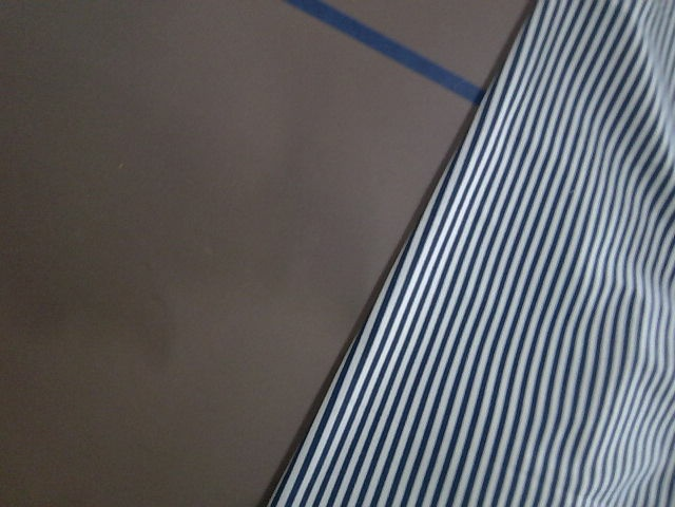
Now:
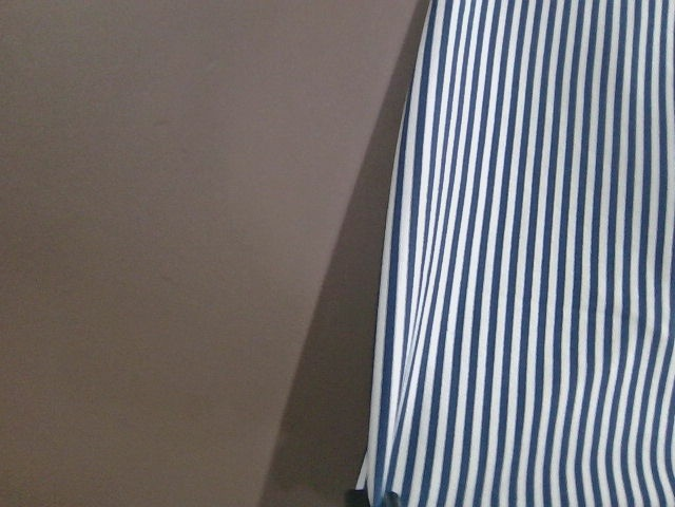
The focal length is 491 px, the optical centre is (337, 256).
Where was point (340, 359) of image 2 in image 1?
out of view
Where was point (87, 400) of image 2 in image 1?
out of view
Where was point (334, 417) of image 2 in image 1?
out of view
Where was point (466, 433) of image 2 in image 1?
out of view
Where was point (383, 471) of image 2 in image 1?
out of view
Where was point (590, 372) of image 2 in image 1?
out of view
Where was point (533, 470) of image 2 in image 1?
out of view
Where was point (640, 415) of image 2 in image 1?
out of view
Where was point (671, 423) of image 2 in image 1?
out of view
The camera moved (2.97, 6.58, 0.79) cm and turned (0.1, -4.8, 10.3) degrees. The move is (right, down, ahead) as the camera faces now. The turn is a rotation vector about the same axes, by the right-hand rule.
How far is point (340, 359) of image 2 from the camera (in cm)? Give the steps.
In image 1: out of view, so can't triangulate
Estimated depth ≈ 20.2 cm
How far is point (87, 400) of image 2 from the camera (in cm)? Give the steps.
In image 1: out of view, so can't triangulate
Estimated depth ≈ 19.8 cm
